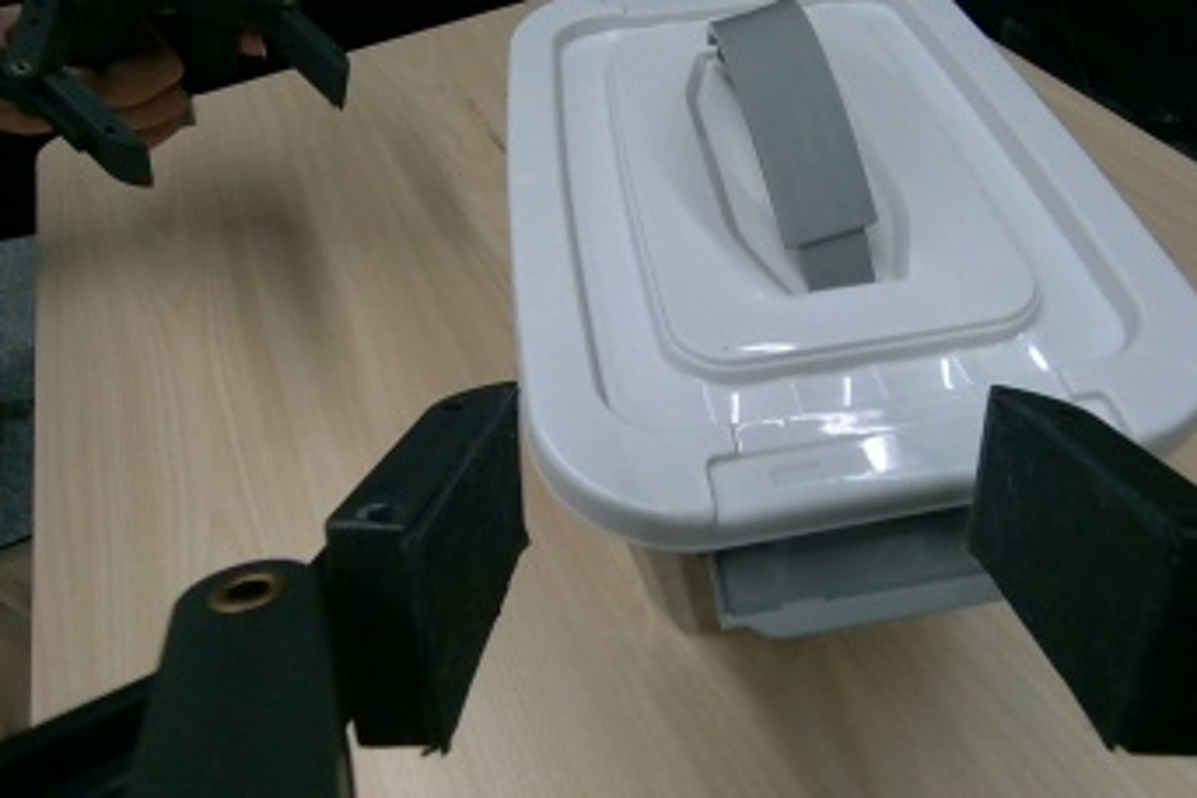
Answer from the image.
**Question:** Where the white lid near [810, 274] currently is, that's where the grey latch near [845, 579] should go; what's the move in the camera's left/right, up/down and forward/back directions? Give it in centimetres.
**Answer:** 0.4 centimetres to the left, 7.2 centimetres up, 2.3 centimetres forward

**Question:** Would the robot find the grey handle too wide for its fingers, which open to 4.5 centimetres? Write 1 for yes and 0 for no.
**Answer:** 0

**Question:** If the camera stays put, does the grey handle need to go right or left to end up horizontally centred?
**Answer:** left

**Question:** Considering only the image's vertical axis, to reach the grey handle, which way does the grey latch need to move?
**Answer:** up

